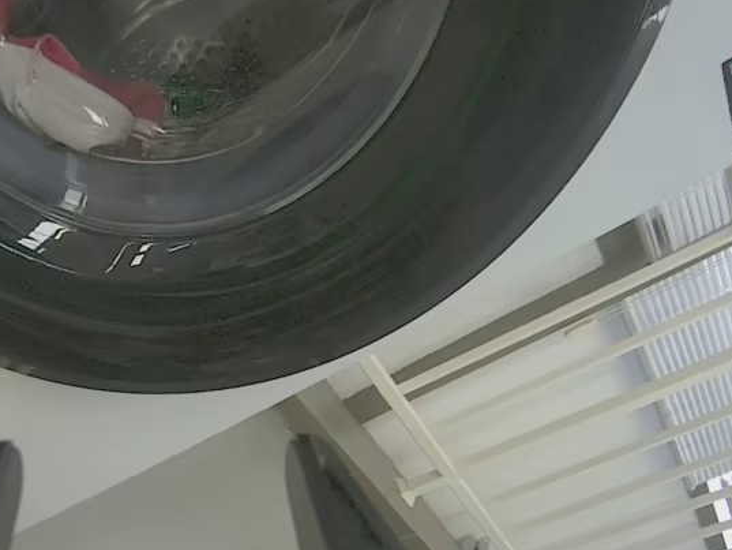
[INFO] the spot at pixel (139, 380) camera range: 15.7 inches.
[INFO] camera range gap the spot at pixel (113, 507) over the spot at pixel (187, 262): 15.9 inches.
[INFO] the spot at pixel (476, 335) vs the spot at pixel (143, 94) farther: The spot at pixel (476, 335).
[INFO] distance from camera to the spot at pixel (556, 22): 13.9 inches.
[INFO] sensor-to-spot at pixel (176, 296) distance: 15.5 inches.
